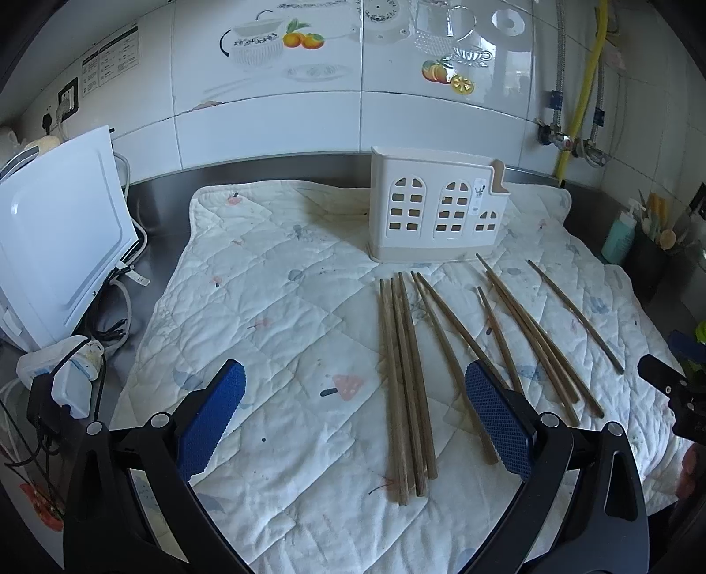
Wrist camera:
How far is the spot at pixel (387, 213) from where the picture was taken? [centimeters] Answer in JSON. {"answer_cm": 32.0}
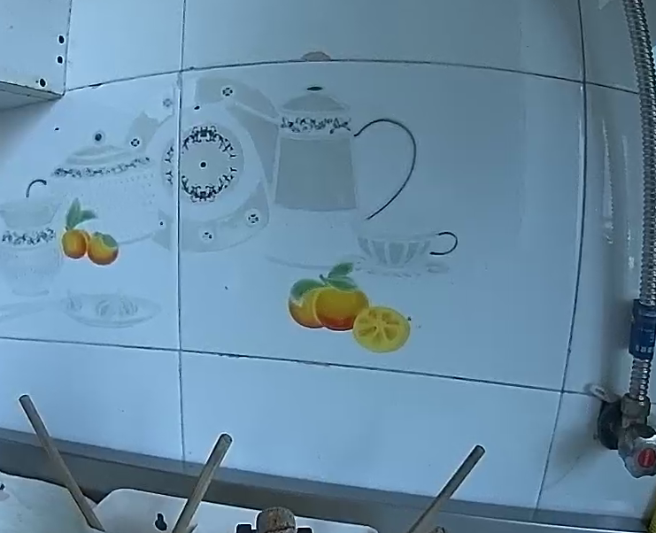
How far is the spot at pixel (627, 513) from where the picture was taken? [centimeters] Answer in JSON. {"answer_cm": 40.3}
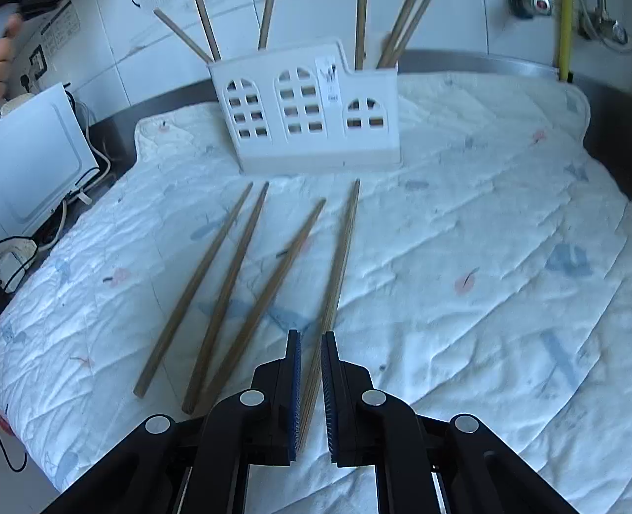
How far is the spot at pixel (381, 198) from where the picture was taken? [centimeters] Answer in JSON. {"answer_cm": 26.6}
